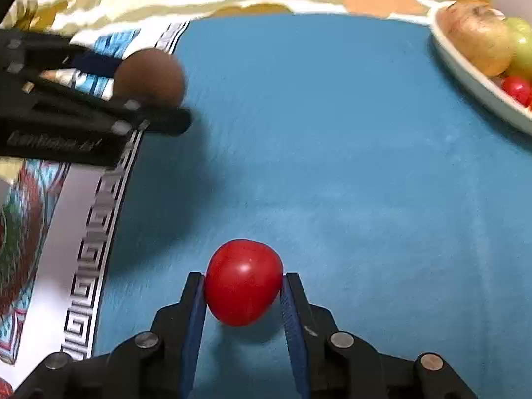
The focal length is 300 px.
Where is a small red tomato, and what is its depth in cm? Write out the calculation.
Location: (244, 273)
Edge pixels: (229, 325), (255, 241)
Span in pixels = √((255 - 229)² + (325 - 241)²) = 88 px
Real span ≈ 3.6 cm
Distance = focal length · real span / span in pixels = 300 · 3.6 / 88 = 12.3 cm
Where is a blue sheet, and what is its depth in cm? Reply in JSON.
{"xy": [441, 231], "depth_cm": 15.3}
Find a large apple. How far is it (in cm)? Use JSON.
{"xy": [472, 26], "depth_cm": 15.2}
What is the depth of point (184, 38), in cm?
28.4
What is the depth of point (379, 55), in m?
0.229
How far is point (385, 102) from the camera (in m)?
0.202
